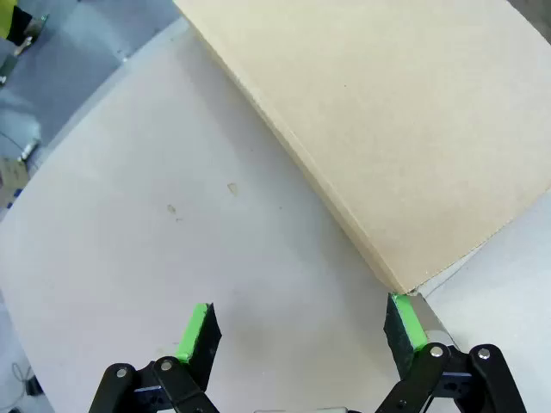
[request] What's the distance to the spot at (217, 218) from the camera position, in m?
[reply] 0.255 m
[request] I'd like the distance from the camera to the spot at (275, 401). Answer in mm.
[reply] 233 mm
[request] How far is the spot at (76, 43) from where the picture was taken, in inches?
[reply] 46.2 in
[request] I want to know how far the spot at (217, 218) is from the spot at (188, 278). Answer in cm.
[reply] 5.7 cm
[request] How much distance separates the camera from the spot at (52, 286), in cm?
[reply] 28.3 cm
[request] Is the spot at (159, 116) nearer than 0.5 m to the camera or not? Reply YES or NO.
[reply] YES
